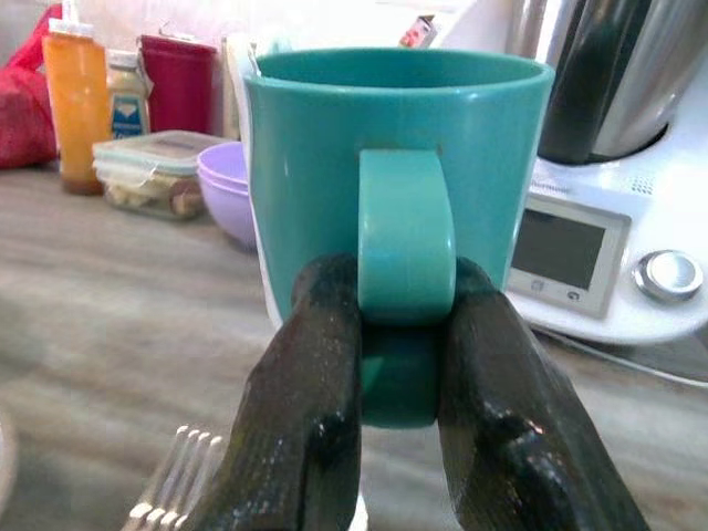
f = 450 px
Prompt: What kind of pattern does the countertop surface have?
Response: Streaky, wood-grain-like pattern

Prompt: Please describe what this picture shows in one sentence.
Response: A gripper with two dark fingers holds a teal mug by its handle above a countertop, with a fork, food containers, bowls and a white kitchen appliance around it.

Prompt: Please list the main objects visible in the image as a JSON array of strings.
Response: ["teal mug", "dark gripper fingers", "fork", "purple bowls", "clear food container with lid", "orange bottle with white top", "jar with blue label", "dark red container", "red item", "white kitchen appliance with screen and dial", "countertop"]

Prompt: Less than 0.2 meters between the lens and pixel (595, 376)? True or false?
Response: false

